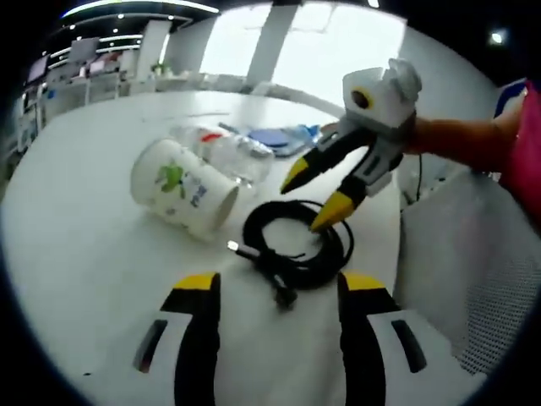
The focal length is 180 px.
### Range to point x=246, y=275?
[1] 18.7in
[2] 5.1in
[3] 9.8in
2

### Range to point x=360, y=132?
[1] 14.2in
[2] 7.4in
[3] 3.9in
2

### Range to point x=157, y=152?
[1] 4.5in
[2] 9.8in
1

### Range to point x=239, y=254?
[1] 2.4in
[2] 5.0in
2

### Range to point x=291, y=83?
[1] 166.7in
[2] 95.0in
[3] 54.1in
2

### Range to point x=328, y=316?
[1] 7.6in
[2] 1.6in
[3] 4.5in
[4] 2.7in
3

